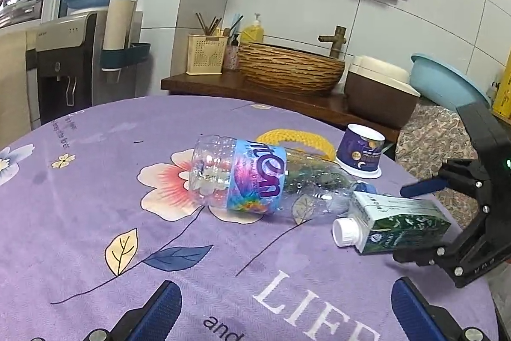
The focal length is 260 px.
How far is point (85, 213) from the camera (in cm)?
20.7
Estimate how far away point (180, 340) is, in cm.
14.6
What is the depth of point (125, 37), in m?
0.54
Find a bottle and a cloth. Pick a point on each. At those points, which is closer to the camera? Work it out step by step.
Bottle: at (237, 174), depth: about 22.2 cm
Cloth: at (96, 180), depth: about 25.0 cm
Depths: 22.2 < 25.0
Closer: bottle
